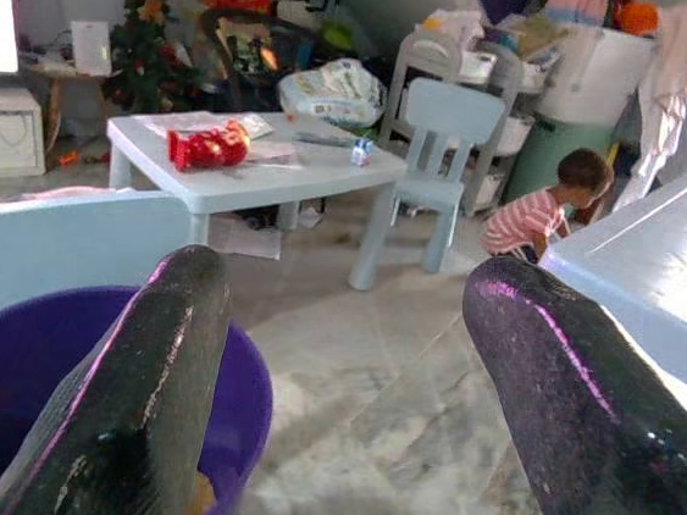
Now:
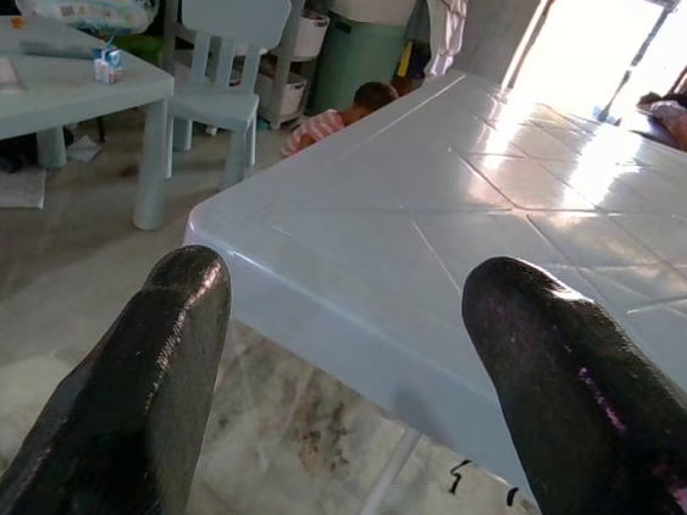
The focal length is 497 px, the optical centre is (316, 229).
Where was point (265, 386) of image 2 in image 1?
[463, 446]
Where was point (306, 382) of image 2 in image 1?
[503, 454]
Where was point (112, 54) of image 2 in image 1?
[368, 144]
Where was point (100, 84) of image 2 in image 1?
[354, 166]
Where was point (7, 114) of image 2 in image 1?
[295, 183]
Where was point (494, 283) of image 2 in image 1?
on the gripper
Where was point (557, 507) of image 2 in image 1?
on the gripper
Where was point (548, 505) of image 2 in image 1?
on the gripper
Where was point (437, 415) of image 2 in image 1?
out of view
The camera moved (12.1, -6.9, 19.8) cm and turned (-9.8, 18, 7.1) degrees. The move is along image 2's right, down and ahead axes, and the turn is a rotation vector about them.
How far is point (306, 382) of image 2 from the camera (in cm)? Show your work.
In image 1: (503, 454)
Lens distortion: small
With the camera's turn undone = (503, 454) rotated by (9.8, -18, -7.1) degrees = (351, 334)
Shift in y = 334 − 382 = -48 px
Pixels from centre = 334 − 229 = 105 px
Depth = (focal length × move down − pixels from centre × move ahead) / shift = (497 × (-6.9) − 105 × 19.8) / (-48) = (-3429.3 − 2079) / (-48) = -5508.3 / (-48) = 114.8 cm
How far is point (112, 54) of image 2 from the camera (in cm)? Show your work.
In image 1: (368, 144)
Lens distortion: small
With the camera's turn undone = (368, 144) rotated by (9.8, -18, -7.1) degrees = (191, 54)
Shift in x = 191 − 112 = 79 px
Pixels from centre = 191 − 316 = -125 px
Depth = (focal length × move right − pixels from centre × move ahead) / shift = (497 × 12.1 − (-125) × 19.8) / 79 = (6013.7 − (-2475)) / 79 = 8488.7 / 79 = 107.5 cm
